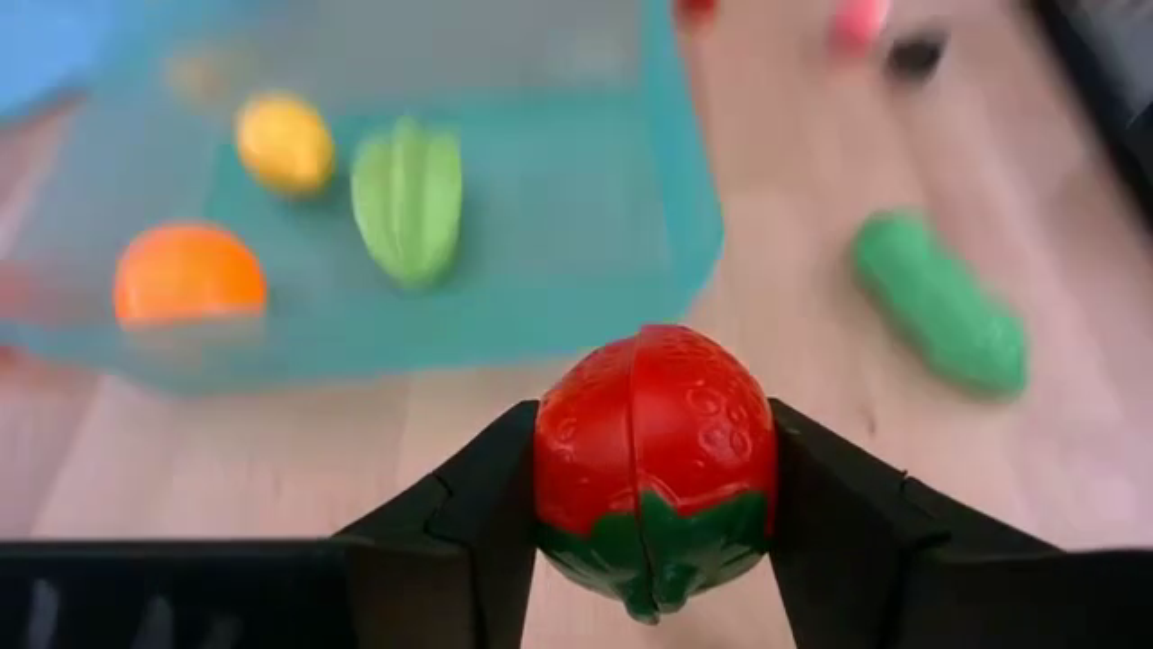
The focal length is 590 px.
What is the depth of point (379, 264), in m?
0.248
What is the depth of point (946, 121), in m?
0.299
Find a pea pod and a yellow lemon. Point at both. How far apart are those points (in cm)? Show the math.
Pea pod: at (406, 164), depth ~ 24.6 cm
Yellow lemon: at (285, 146), depth ~ 26.4 cm
Gap across the image ~ 6.2 cm
Depth gap = 26.4 - 24.6 = 1.8 cm
Total distance = sqrt(gap across the image**2 + depth gap**2) = sqrt(6.2**2 + 1.8**2) = 6.5 cm
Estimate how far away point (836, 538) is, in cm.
6.9
